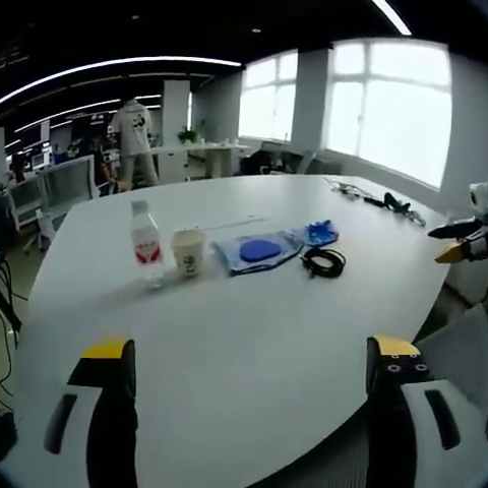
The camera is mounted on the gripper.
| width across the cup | 2.3 inches. |
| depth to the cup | 15.7 inches. |
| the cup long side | 3.8 inches. |
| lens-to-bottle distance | 13.5 inches. |
